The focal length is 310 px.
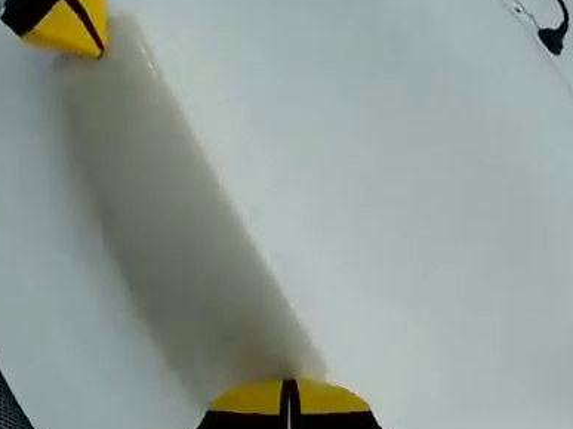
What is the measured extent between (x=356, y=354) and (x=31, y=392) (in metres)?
0.202

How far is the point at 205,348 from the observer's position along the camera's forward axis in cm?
14.3

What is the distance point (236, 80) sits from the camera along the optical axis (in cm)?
17.3

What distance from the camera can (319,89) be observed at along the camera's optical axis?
0.581 feet

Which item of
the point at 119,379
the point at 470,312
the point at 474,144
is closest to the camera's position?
the point at 119,379

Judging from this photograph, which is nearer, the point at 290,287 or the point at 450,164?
the point at 290,287

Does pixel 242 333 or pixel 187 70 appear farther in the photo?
pixel 187 70

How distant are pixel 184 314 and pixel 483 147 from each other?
21.4 cm

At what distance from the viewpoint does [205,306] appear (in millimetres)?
147

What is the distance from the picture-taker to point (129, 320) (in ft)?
0.464

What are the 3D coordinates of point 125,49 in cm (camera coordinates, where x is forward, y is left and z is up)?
(17.1, 10.7, 11.4)

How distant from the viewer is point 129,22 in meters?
0.176

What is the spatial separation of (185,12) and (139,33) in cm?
3.5

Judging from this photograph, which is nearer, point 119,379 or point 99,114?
point 119,379

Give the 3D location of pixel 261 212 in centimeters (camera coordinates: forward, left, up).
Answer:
(15.9, 1.3, 0.1)

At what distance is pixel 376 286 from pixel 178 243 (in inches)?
4.14

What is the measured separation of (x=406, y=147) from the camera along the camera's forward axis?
0.176 meters

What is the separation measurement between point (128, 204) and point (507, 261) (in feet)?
0.767

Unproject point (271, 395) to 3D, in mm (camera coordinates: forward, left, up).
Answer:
(89, 5, -58)

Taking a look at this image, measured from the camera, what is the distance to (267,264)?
15.4cm

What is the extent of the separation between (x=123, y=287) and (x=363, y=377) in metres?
0.136

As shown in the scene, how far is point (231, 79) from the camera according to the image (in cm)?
17.3

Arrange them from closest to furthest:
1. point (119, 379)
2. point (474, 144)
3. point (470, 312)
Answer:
point (119, 379), point (470, 312), point (474, 144)
